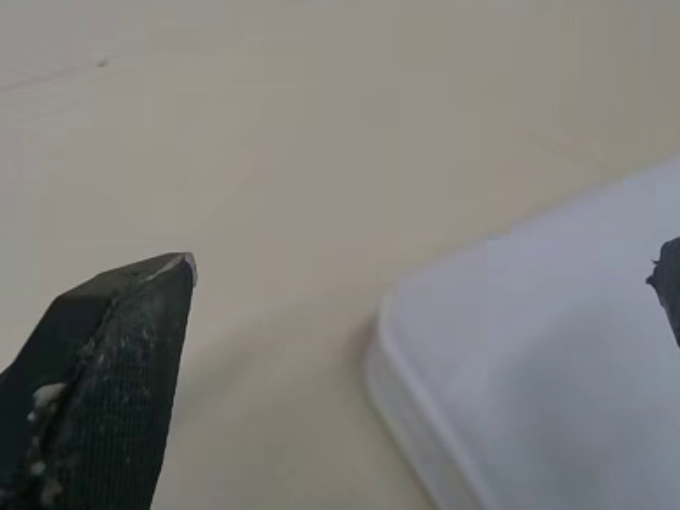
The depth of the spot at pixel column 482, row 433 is 15.7 cm.
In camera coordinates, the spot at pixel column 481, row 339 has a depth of 17.0 cm.
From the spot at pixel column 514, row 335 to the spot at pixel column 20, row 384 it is 12.7 cm.
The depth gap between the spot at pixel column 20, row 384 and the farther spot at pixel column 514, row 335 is 10.3 cm.
